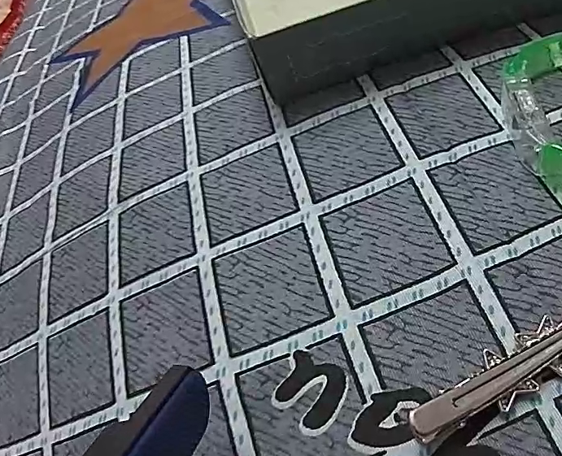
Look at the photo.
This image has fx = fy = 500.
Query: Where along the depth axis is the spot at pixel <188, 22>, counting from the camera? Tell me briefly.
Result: Estimated at 29.4 cm.
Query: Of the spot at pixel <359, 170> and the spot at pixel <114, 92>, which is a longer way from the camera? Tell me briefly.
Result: Farther: the spot at pixel <114, 92>
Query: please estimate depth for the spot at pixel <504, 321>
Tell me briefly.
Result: Estimated at 12.4 cm.
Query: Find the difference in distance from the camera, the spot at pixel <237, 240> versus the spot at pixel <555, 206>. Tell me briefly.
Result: Looks like 3.5 cm.
